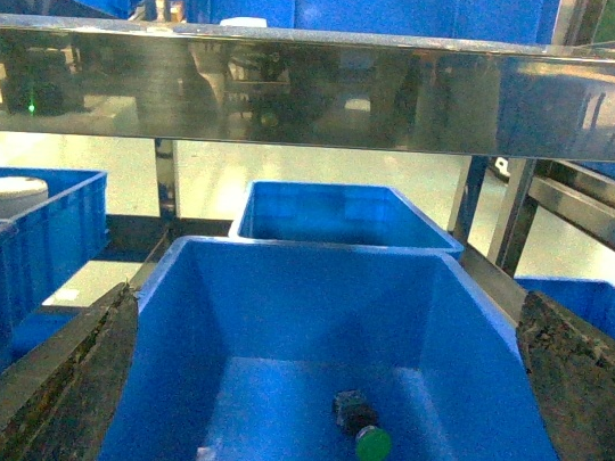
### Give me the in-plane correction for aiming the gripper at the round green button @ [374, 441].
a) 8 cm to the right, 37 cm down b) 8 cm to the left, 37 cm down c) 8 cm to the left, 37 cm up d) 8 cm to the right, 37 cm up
a

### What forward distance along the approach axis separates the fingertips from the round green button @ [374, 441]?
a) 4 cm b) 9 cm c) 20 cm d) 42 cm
c

